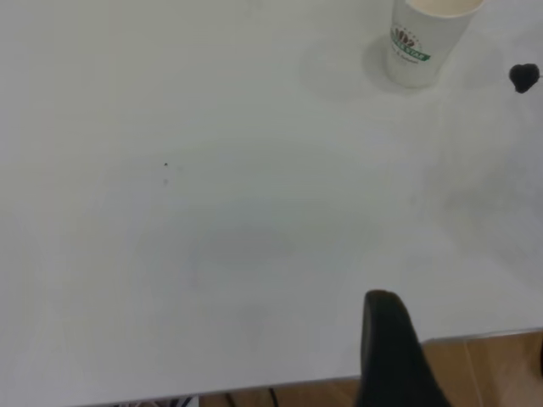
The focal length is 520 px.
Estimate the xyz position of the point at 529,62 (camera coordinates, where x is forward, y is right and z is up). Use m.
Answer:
(0.610, 0.292, 0.172)

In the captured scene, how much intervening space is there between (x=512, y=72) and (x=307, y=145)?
254 mm

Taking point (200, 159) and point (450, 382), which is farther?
point (450, 382)

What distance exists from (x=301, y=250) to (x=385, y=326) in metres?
0.406

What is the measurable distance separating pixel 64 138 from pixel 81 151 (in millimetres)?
26

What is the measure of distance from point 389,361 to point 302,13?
2.012ft

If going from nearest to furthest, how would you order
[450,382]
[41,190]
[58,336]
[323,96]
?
[58,336] → [41,190] → [323,96] → [450,382]

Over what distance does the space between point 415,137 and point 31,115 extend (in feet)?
1.387

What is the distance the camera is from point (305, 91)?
594 mm

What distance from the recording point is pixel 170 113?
1.910 ft

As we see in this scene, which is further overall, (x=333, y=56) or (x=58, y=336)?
(x=333, y=56)

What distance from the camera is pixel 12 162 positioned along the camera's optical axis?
55.6 cm

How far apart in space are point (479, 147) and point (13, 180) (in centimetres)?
49.3

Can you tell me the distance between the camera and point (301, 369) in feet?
1.525

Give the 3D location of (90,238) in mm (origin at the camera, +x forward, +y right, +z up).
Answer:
(518, -185, -29)

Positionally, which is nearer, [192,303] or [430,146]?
[192,303]

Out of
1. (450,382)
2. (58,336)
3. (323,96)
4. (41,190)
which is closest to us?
(58,336)

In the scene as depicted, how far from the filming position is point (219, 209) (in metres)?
0.531

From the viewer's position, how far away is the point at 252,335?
47.7 cm

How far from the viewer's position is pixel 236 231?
522 millimetres

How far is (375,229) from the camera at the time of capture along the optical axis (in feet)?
1.710

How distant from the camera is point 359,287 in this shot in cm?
49.6

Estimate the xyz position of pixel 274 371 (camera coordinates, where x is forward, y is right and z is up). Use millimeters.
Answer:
(464, -3, -144)
